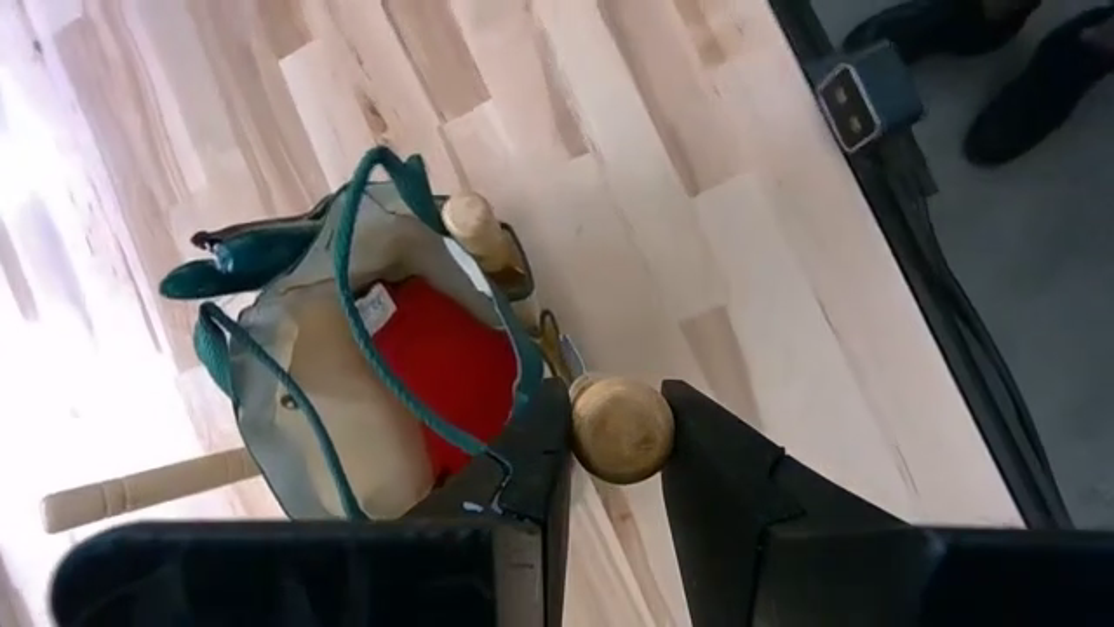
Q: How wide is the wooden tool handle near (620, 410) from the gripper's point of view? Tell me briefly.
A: Probably around 16 millimetres.
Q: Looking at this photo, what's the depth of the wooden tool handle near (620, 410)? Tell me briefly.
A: Depth: 88 millimetres.
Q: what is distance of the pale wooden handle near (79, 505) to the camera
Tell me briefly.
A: About 234 millimetres from the camera.
